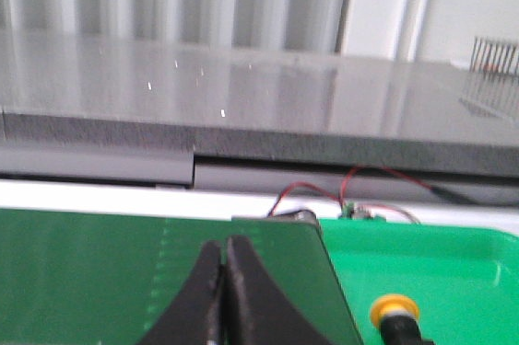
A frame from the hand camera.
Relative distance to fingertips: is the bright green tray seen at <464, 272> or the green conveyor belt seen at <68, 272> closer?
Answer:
I'd say the green conveyor belt.
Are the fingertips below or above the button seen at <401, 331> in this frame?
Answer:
The fingertips appear above the button seen at <401, 331> in the frame.
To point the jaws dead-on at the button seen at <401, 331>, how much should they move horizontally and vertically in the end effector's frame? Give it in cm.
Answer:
13.0 cm to the right and 17.6 cm down should do it.
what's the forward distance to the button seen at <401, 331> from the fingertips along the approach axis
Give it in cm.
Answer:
The button seen at <401, 331> is 17.6 cm ahead.
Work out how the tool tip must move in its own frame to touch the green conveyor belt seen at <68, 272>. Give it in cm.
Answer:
The TCP reaches the green conveyor belt seen at <68, 272> after a tool-frame translation of 10.9 cm to the left, 11.8 cm down and 16.5 cm forward.
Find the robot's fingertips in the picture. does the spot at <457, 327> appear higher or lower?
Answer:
The spot at <457, 327> is lower in the picture.
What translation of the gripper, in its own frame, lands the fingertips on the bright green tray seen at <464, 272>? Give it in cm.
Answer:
The hand-frame displacement from the fingertips to the bright green tray seen at <464, 272> is 23.8 cm to the right, 20.5 cm down and 29.1 cm forward.
